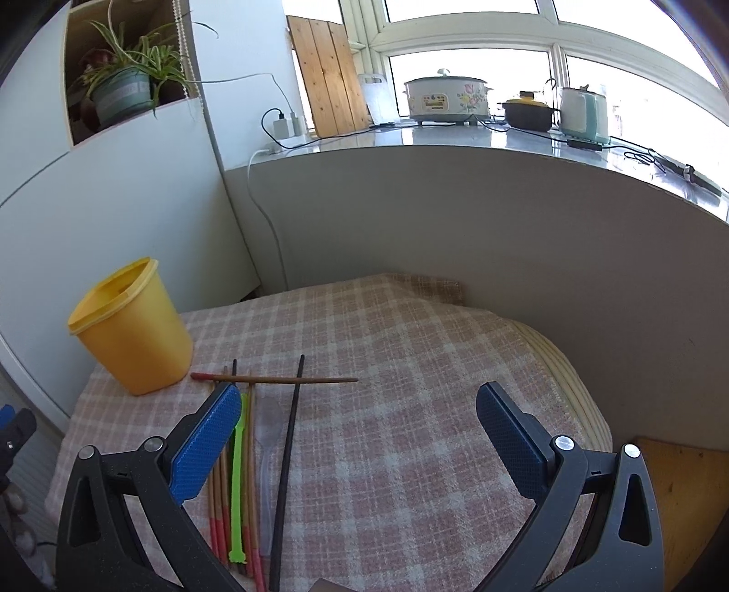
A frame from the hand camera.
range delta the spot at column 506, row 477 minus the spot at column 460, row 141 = -136 millimetres
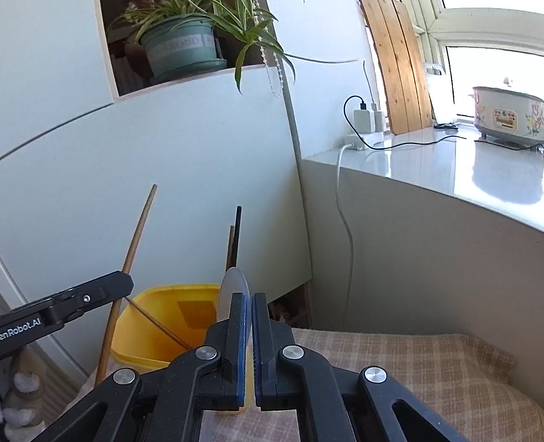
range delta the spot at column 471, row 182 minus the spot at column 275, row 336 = 222 millimetres
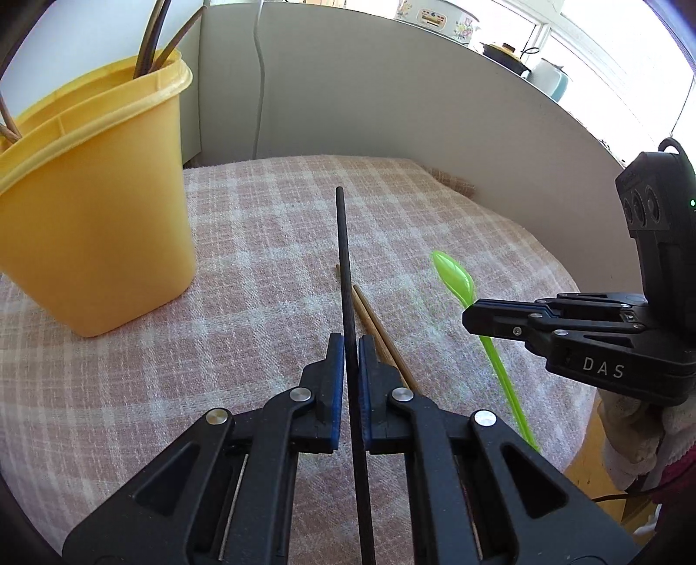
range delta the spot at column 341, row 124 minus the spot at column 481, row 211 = 52 millimetres
